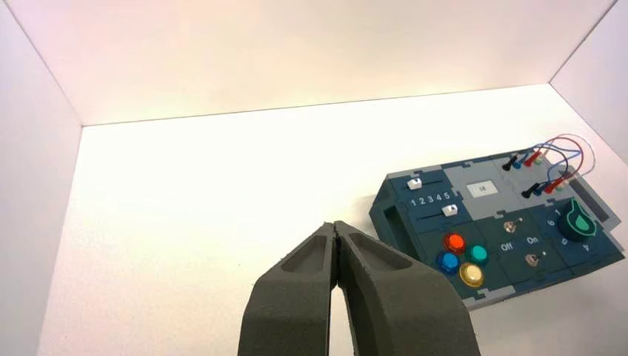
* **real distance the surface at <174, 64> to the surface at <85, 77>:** 149 mm.
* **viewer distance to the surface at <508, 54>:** 733 mm.
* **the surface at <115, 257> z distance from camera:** 485 mm.
